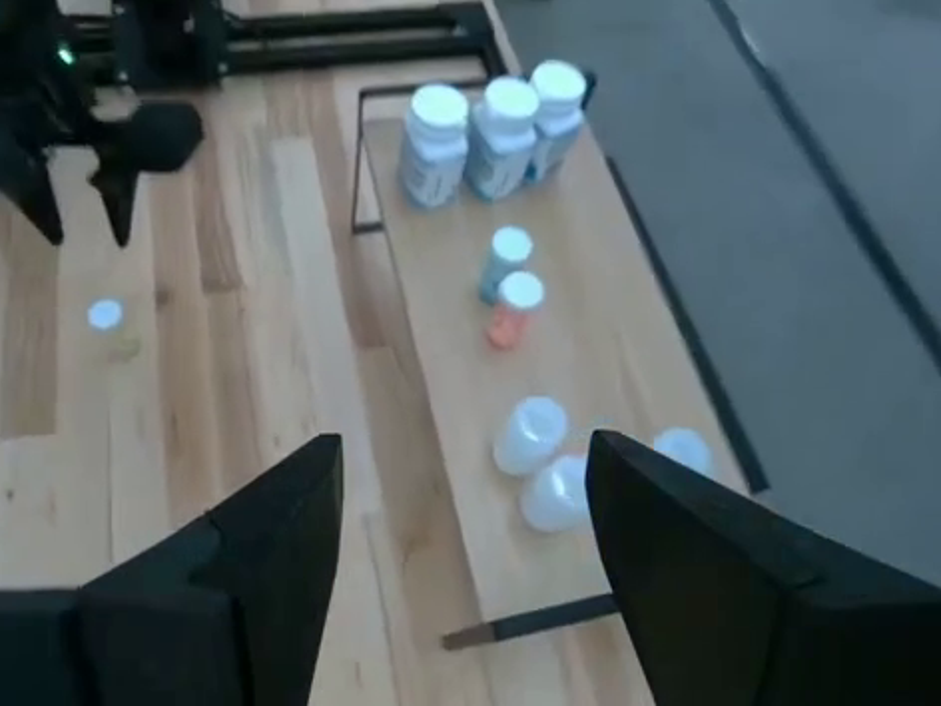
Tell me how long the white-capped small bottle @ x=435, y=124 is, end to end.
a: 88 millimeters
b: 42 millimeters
a
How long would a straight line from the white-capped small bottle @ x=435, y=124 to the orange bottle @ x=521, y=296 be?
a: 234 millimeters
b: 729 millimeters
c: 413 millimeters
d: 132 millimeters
d
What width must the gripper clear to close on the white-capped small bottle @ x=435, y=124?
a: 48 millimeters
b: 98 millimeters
a
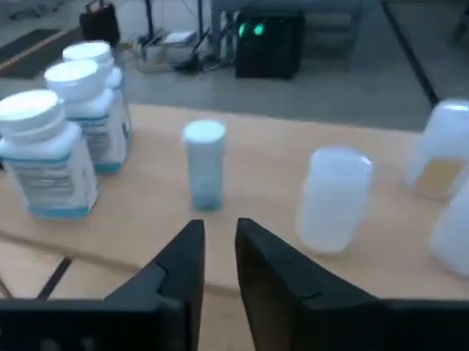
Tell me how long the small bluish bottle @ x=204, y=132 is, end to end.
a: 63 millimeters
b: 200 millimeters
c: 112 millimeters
a
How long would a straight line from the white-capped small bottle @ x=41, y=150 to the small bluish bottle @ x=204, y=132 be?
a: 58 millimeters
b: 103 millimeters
b
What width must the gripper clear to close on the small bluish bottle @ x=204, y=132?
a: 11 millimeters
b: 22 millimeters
b
